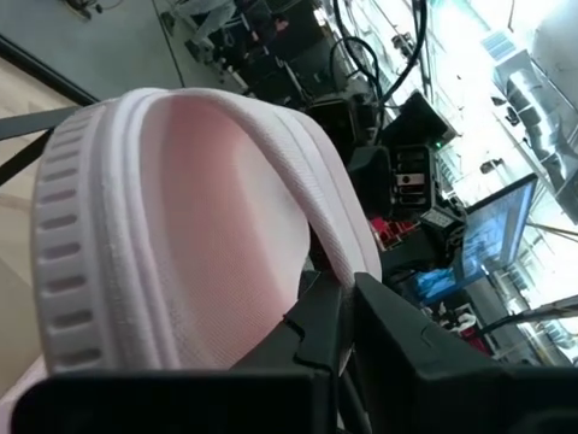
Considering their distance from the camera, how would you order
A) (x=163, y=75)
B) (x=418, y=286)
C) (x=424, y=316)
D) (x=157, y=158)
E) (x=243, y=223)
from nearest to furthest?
(x=424, y=316)
(x=157, y=158)
(x=243, y=223)
(x=418, y=286)
(x=163, y=75)

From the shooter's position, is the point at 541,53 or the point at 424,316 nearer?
the point at 424,316

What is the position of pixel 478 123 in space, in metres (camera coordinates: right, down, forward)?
(2.052, -1.010, 4.112)

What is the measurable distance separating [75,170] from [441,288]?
1332 mm

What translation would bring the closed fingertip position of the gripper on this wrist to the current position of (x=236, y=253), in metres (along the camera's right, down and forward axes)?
(-0.036, -0.006, 0.046)

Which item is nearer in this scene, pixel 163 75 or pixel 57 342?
pixel 57 342

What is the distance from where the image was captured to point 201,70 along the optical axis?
467.1 cm

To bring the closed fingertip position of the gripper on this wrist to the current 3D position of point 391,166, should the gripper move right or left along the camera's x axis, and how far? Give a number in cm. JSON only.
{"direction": "right", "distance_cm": 7.5}

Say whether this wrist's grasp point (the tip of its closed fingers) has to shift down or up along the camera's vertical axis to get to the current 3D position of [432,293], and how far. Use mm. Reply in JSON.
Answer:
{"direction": "down", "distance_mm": 238}

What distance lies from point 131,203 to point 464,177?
4593 millimetres

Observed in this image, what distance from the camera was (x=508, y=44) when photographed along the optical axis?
11.092 feet

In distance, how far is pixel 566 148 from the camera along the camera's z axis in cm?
334.0

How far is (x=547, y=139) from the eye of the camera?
335.6 centimetres

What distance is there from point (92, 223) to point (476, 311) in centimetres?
463.6

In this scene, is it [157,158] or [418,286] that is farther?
[418,286]

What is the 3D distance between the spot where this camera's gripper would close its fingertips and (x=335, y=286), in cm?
1.6

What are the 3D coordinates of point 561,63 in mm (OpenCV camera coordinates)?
(2251, -1269, 3090)

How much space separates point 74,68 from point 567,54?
3584 mm

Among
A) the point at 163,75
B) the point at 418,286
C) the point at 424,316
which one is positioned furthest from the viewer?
the point at 163,75

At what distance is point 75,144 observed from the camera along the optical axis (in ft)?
0.327

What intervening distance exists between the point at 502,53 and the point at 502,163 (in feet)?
3.861

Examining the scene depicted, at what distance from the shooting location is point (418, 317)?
0.075 meters

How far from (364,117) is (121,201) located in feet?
1.027

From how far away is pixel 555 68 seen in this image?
3190 millimetres

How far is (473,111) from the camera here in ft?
13.582

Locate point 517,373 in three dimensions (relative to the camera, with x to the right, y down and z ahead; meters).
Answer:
(0.021, 0.014, 0.034)

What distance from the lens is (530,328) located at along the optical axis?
12.836 feet
